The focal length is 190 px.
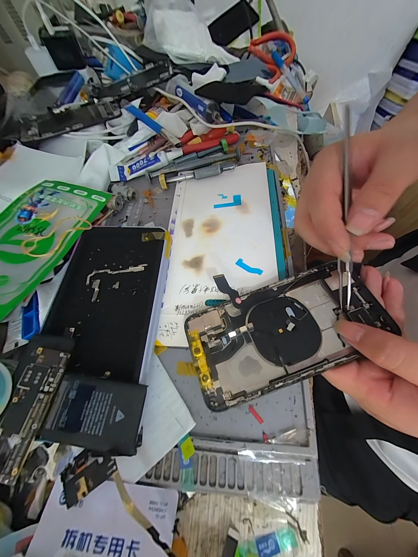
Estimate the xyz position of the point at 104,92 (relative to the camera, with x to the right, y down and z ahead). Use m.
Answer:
(-0.175, -0.312, 0.312)

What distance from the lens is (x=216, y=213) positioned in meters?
0.22

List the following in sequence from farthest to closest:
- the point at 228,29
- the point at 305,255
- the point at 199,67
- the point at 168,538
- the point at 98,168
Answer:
the point at 228,29, the point at 199,67, the point at 98,168, the point at 305,255, the point at 168,538

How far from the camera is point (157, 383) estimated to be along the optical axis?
0.512 feet

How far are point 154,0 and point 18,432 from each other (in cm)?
71.7

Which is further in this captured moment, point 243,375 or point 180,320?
point 180,320

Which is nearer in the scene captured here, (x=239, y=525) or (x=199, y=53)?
(x=239, y=525)

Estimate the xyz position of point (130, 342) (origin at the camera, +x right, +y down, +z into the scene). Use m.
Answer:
(-0.068, 0.056, 0.162)

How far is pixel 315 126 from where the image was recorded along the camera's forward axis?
0.28 metres

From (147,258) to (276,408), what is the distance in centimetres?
17.7

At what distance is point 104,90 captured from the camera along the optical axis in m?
0.32

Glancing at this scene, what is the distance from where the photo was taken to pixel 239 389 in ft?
0.47

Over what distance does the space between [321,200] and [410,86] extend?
2.930ft

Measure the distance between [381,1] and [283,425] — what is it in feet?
3.59

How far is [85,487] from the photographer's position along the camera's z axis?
0.12 metres

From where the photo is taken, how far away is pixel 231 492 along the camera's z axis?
128 mm

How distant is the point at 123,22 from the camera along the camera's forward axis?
394 millimetres

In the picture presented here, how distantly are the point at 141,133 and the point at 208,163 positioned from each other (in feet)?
0.38

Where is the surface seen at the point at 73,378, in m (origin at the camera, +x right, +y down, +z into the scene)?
(-0.103, 0.076, 0.142)

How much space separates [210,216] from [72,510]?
0.26m

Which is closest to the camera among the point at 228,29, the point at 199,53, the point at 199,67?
the point at 199,67

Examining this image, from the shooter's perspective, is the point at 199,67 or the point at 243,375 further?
the point at 199,67

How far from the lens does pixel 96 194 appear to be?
227 millimetres
